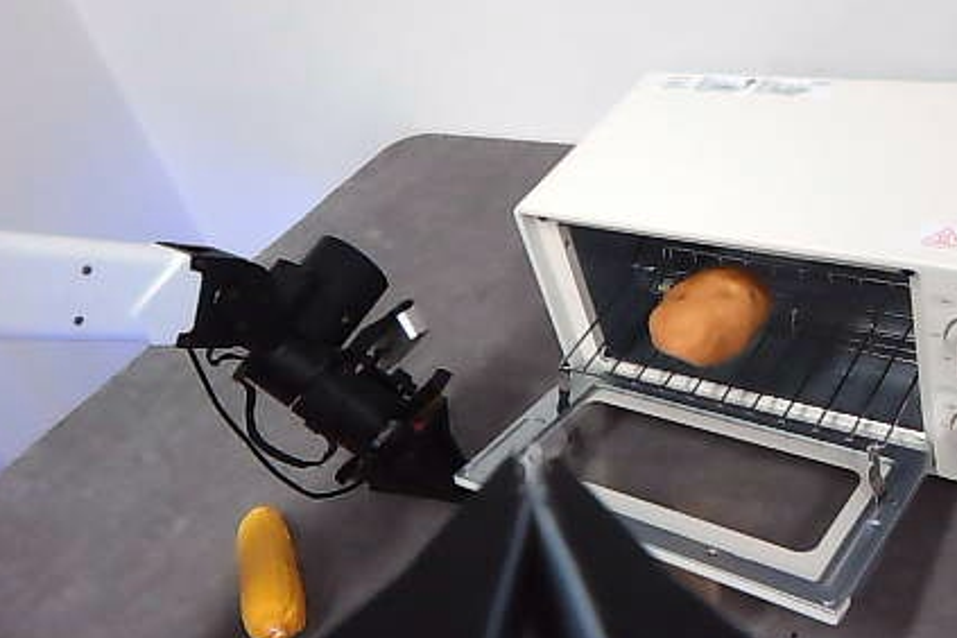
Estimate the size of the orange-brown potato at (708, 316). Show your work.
Actual span ≈ 7.9 cm
Edge pixels: (671, 354), (751, 274)
Span in the image = √((751 − 671)² + (354 − 274)²) = 113 px
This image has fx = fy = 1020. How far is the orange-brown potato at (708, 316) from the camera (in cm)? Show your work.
Distance = focal length × actual span / span in the image = 1020 × 7.9 / 113 = 71.3 cm
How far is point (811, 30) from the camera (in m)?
0.971
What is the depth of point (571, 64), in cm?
115.6
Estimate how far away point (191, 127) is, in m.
1.662
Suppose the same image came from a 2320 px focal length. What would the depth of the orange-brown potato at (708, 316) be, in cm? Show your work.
Distance = focal length × actual span / span in the image = 2320 × 7.9 / 113 = 162.2 cm
